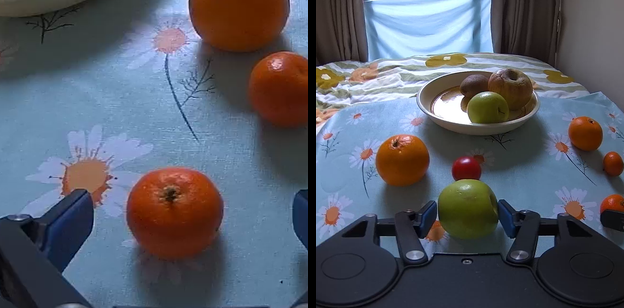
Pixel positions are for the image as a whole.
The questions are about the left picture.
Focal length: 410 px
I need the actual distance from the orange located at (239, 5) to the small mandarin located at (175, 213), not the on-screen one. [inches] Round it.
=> It comes to 5 in.
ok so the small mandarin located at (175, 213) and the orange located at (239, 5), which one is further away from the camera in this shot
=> My answer is the orange.
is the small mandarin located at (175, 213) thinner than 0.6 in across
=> no
